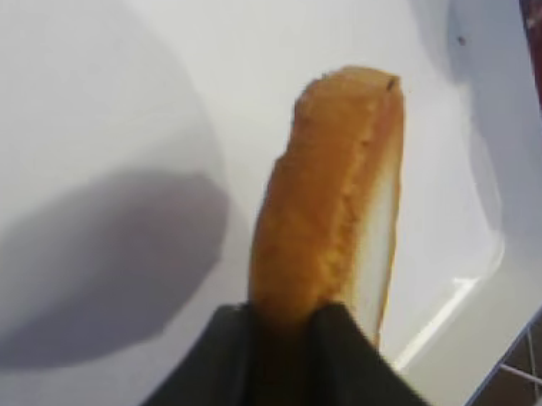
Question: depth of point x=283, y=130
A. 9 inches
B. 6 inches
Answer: A.

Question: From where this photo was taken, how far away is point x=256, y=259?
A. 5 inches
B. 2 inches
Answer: A.

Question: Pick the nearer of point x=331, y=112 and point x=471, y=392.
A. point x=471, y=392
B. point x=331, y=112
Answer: B.

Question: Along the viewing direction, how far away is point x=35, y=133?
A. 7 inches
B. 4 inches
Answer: A.

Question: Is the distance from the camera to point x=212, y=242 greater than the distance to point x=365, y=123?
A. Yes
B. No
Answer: A.

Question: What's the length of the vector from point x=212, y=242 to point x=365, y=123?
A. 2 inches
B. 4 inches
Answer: B.

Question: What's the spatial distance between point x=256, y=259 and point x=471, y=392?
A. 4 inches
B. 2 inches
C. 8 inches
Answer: C.

